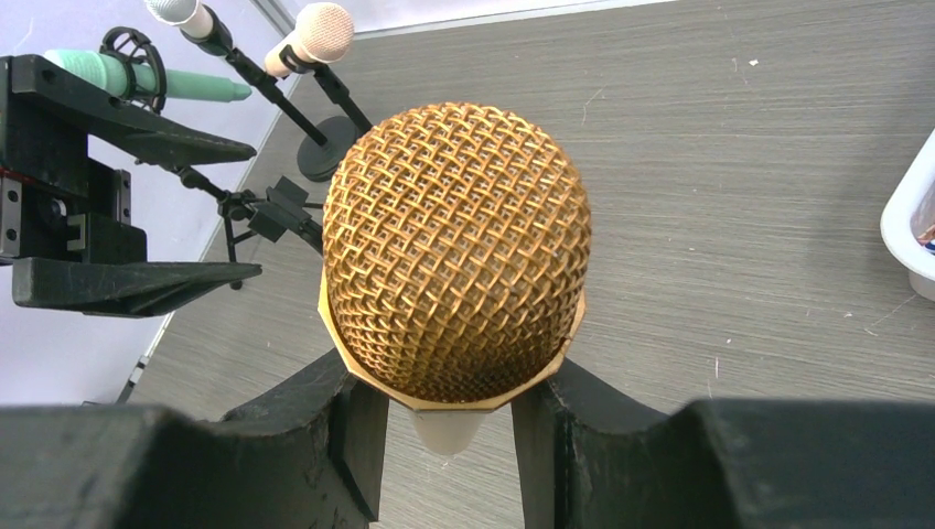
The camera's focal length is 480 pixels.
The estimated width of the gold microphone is 54 mm.
